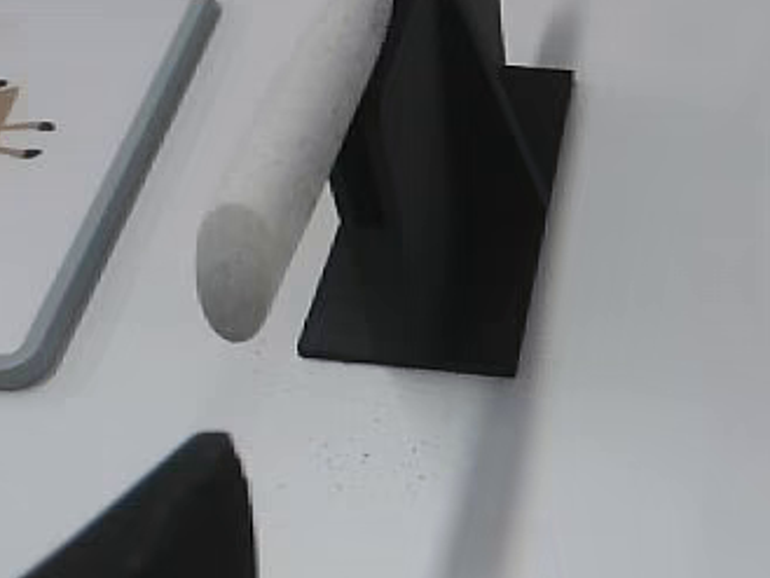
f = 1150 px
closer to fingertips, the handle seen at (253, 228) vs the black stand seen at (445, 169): handle
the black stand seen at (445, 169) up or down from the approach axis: down
